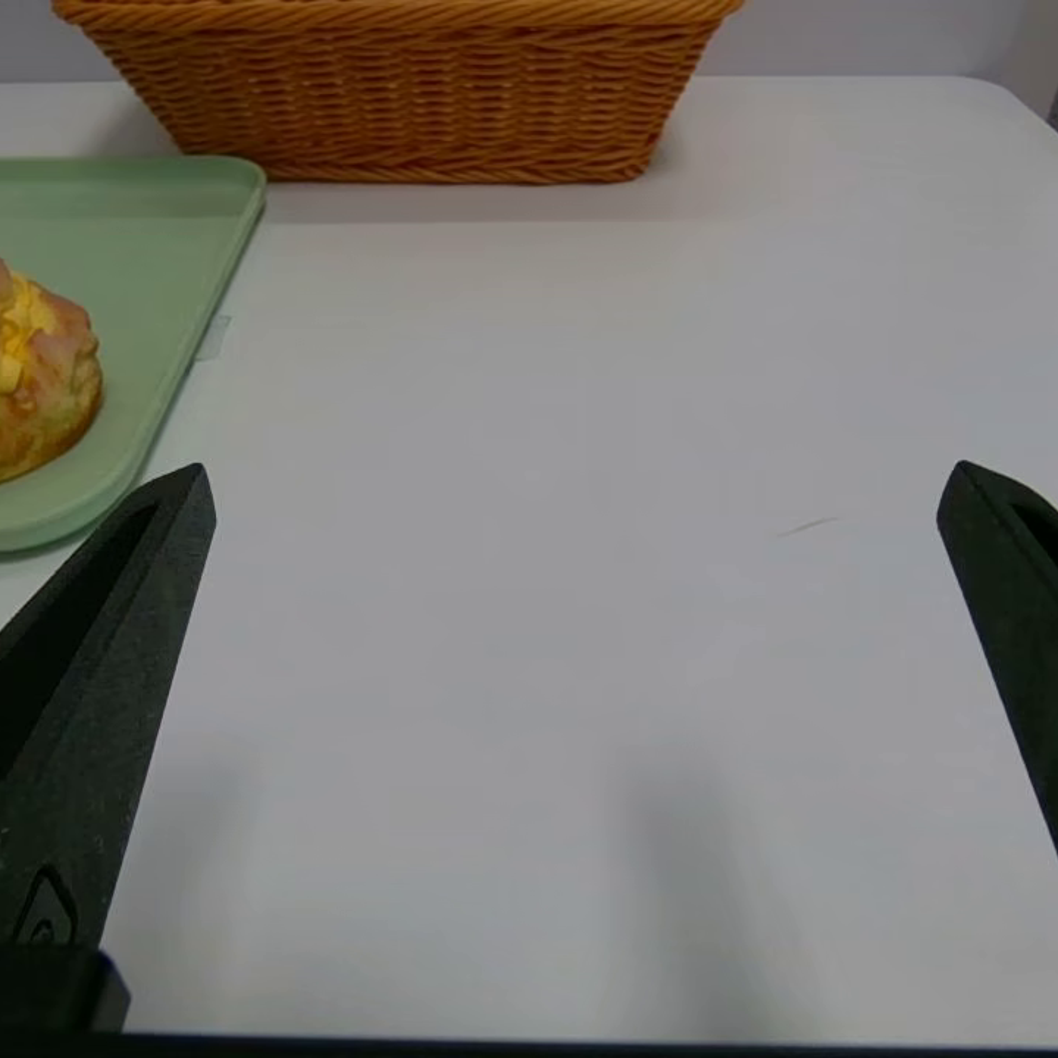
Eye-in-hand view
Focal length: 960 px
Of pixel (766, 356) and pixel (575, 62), pixel (766, 356) is lower.
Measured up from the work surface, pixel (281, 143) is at 0.7in.
